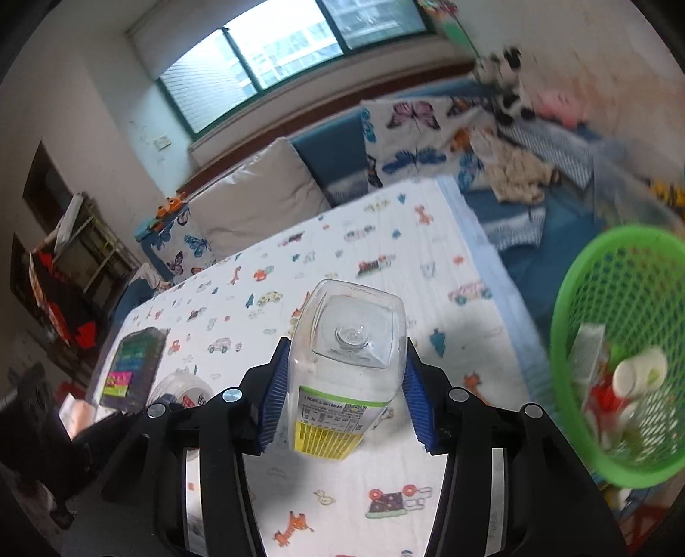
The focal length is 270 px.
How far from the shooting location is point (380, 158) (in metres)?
0.991

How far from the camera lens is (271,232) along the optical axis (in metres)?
1.083

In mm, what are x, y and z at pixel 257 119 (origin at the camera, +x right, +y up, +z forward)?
(-593, 1098, 1531)

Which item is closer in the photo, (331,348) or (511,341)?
(331,348)

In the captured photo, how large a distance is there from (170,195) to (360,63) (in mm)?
1489

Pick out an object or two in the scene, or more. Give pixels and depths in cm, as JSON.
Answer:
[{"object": "green basket", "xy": [566, 343], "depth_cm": 16.1}]

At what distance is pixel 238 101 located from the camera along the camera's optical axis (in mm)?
1554

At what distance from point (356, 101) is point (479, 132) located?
0.672 m

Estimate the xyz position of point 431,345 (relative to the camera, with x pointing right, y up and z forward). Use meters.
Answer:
(0.088, -0.067, 0.249)

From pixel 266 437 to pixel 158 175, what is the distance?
5.896 feet

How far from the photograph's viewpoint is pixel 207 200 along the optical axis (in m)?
1.090

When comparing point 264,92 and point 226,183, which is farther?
point 264,92

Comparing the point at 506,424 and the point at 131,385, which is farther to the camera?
the point at 131,385

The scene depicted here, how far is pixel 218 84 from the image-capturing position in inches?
56.44

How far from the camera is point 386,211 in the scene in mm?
441

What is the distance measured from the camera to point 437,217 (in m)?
0.373

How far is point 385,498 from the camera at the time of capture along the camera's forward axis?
163 millimetres

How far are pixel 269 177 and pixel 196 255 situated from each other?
57.3 centimetres
